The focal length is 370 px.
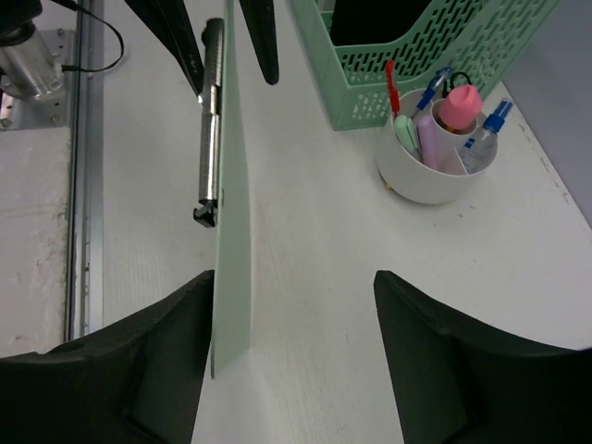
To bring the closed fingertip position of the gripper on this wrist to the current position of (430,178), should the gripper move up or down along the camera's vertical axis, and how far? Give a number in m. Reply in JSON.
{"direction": "up", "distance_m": 0.081}

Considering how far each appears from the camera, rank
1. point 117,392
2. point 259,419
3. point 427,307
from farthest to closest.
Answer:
1. point 259,419
2. point 427,307
3. point 117,392

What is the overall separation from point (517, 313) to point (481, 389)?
1.620 feet

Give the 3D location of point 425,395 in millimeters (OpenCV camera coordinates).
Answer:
(31, 43, 91)

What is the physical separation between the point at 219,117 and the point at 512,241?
0.513 m

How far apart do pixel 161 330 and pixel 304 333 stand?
0.357 meters

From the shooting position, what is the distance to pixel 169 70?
585 mm

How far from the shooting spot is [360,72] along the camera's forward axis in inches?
23.12

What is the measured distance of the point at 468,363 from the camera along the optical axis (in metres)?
0.067

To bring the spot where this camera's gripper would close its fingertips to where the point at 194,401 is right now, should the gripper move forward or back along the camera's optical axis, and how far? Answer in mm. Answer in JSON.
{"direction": "back", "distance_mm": 31}

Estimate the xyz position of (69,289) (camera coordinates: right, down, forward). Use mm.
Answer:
(-268, 76, 418)

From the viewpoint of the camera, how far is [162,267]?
0.443 m

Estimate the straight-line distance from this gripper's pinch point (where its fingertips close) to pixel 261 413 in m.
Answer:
0.301

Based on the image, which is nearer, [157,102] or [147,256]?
[147,256]

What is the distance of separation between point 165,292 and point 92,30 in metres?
0.479

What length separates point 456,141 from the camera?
45.2 centimetres

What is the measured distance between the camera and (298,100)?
59.2 cm

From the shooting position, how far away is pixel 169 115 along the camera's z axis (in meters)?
0.546

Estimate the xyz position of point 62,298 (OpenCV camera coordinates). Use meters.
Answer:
(-0.270, 0.084, 0.409)

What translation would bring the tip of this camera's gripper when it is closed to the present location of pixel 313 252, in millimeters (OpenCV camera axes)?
(18, 14, 328)

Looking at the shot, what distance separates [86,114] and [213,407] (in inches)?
17.48

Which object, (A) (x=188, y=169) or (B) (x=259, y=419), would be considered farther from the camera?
(A) (x=188, y=169)

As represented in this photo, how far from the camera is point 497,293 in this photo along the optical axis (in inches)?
19.08

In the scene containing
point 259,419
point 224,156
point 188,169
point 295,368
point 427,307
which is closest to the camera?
point 427,307

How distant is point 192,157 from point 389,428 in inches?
16.72

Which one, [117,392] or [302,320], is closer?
[117,392]

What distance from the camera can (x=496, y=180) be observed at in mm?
571
